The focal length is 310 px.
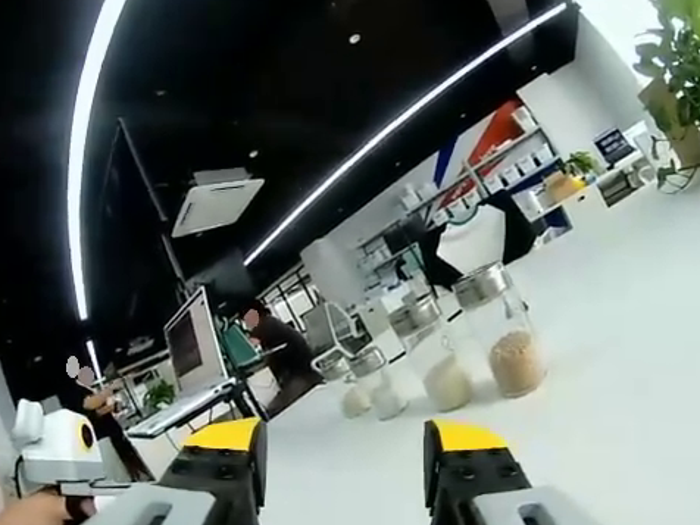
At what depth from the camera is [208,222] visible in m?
3.397

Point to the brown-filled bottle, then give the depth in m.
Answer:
(515,346), 0.239 m

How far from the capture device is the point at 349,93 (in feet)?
10.499

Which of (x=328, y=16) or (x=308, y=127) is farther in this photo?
(x=308, y=127)

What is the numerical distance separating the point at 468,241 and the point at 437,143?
4.851 metres

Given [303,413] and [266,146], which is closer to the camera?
[303,413]

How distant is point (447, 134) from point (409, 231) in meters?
2.536

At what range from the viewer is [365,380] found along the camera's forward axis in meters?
0.361

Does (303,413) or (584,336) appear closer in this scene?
(584,336)

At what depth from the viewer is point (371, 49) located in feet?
8.746

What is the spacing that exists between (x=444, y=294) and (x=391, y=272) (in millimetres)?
4588

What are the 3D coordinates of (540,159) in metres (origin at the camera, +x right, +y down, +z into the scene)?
(2.896, -1.616, 3.908)

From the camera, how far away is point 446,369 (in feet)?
0.957

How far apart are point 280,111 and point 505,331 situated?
3340 millimetres

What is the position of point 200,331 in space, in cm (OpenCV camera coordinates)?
(-38.6, 17.5, 72.3)

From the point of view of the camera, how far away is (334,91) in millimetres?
3076

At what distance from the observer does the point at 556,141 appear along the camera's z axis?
3.755 m

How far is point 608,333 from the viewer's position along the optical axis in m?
0.223
